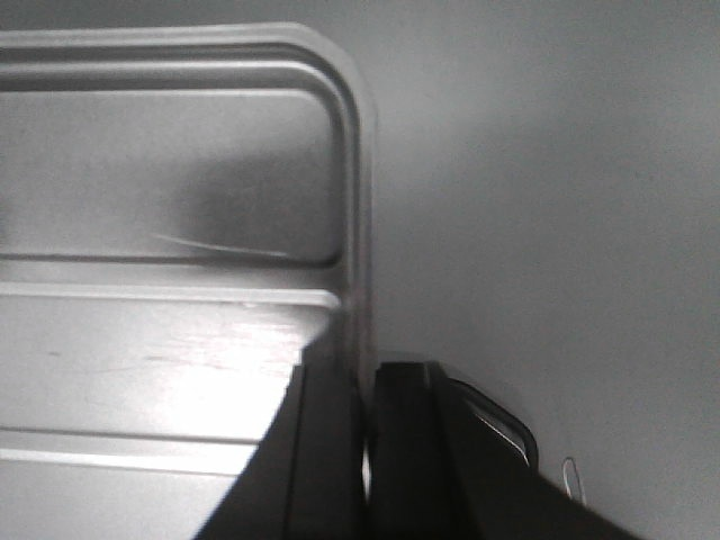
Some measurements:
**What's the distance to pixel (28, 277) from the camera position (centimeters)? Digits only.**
11.7

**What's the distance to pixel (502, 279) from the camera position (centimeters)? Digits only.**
101.1

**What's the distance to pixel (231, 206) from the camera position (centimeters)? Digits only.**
10.1

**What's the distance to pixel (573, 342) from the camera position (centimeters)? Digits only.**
99.3

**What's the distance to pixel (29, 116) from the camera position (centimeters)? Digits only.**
11.5

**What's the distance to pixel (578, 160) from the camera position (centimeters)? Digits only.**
100.1

